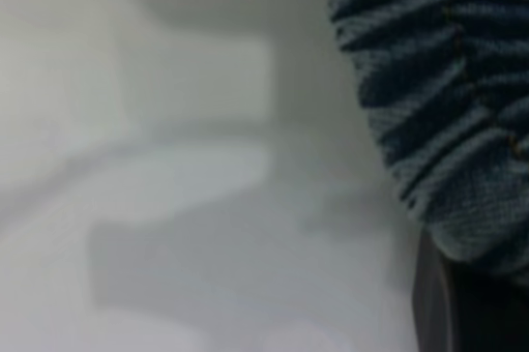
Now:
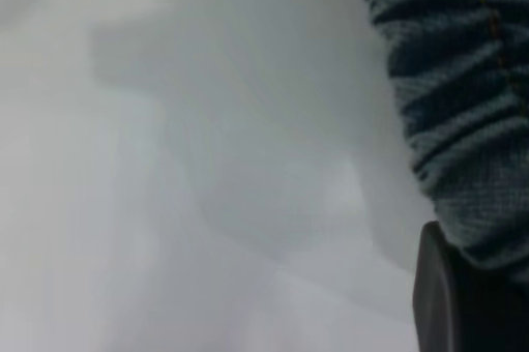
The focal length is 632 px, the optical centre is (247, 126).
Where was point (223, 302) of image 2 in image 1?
out of view
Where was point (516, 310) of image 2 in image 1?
on the gripper
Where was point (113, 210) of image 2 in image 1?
out of view
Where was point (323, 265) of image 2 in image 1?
out of view
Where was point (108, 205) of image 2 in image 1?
out of view
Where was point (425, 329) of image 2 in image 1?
on the gripper
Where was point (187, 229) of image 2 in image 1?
out of view
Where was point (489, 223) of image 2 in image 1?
moved
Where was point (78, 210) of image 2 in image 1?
out of view
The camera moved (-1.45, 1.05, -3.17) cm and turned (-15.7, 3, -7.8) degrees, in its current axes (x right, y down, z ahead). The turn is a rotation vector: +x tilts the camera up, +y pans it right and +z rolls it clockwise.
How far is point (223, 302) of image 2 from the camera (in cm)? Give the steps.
Same point in image 1: out of view, so can't triangulate
Depth by eye ≈ 19.4 cm
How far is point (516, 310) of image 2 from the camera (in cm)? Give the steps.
Same point in image 1: it moves with the camera, so can't triangulate
Depth by eye ≈ 9.8 cm
